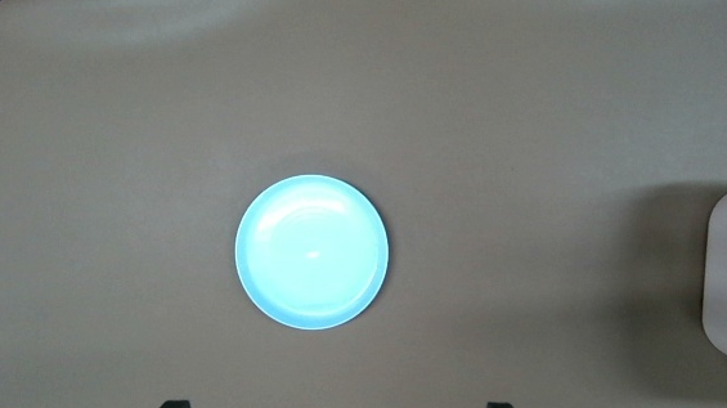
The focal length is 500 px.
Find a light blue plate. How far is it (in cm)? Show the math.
Pixel: (312, 242)
Edge pixels: (312, 175), (312, 328)
Apparent size = 328 - 175 = 153 px
Actual size ≈ 18.4 cm
Distance from the camera = focal length · actual size / apparent size = 500 · 18.4 / 153 = 60.1 cm
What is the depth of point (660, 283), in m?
0.582
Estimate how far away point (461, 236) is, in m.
0.599
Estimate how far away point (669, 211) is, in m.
0.578
